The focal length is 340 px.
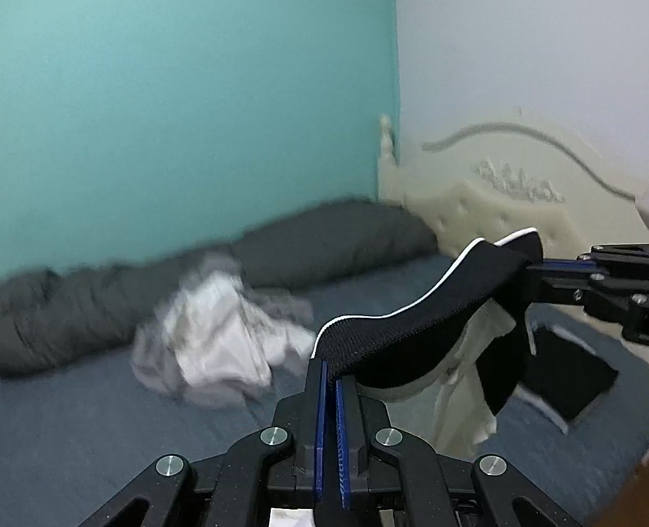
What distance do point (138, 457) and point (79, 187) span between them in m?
0.793

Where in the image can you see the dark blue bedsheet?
[70,430]

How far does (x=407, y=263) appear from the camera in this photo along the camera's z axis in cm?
122.0

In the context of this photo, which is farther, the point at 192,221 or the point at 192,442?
the point at 192,221

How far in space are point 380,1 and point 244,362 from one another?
4.644 ft

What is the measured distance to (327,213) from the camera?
4.021 ft

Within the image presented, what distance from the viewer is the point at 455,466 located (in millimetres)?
65

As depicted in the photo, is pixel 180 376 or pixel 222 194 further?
pixel 222 194

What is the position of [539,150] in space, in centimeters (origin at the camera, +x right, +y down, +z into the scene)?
(61.7, -33.4, 79.0)

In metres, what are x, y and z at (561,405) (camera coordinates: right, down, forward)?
(0.538, 0.315, 0.573)

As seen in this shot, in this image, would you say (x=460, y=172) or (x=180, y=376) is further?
(x=460, y=172)

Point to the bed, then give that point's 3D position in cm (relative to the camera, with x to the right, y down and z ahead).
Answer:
[108, 424], at (-48.0, 35.1, 57.1)

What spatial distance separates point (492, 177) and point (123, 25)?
1255mm

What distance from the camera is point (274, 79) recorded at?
102.3cm

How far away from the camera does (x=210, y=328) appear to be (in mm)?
694

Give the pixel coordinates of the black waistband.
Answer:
(415,320)

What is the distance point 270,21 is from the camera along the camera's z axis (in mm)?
925

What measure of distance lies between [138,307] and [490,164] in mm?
1137

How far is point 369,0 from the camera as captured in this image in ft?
3.436

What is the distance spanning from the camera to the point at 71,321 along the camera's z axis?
2.357 ft
